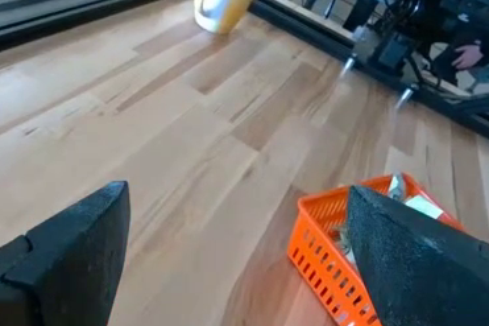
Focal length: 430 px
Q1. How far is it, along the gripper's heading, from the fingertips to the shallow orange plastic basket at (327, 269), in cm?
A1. 16.2

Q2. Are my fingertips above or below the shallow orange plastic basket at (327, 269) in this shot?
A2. above

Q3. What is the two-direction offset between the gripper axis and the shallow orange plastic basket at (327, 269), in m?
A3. right 0.078, then down 0.144

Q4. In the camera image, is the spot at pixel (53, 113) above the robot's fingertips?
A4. yes

